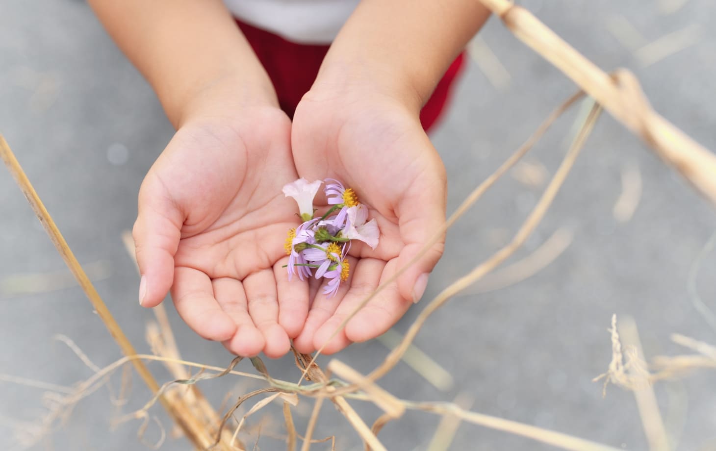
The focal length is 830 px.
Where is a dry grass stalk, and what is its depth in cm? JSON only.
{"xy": [495, 256], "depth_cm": 35.1}
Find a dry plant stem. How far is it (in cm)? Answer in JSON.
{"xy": [457, 213], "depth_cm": 36.4}
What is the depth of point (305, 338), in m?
0.51
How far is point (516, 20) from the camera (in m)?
0.35
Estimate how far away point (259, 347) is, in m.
0.48
